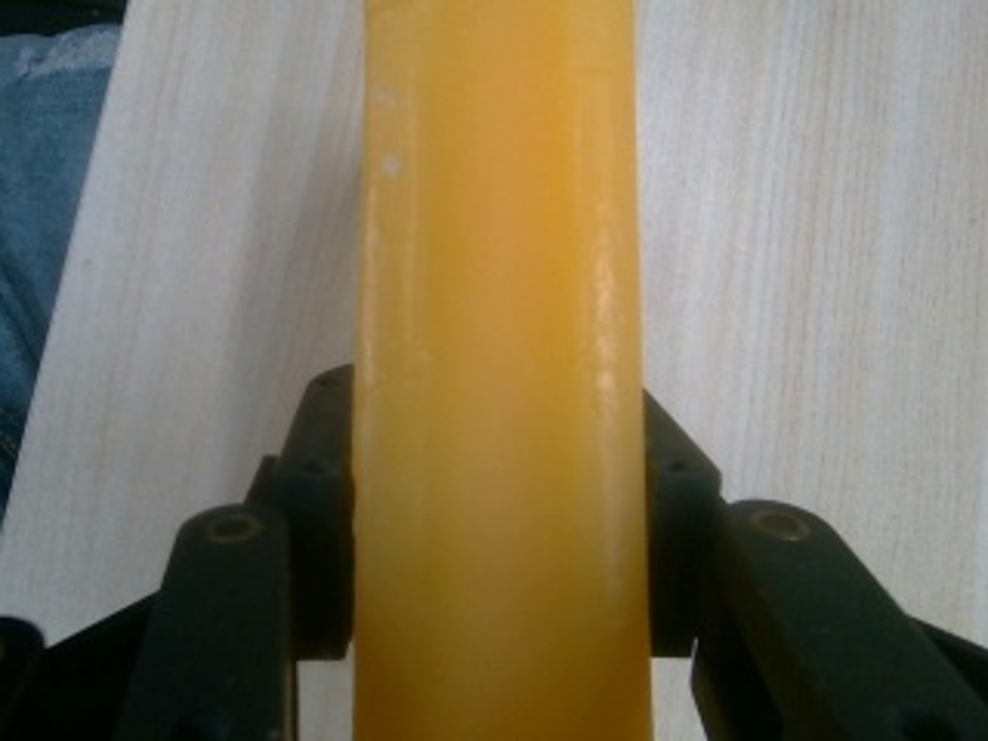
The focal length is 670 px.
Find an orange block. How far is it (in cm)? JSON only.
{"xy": [498, 372], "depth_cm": 7.1}
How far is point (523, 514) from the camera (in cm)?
6.9
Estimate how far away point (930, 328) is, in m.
0.138
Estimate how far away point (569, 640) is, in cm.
6.9
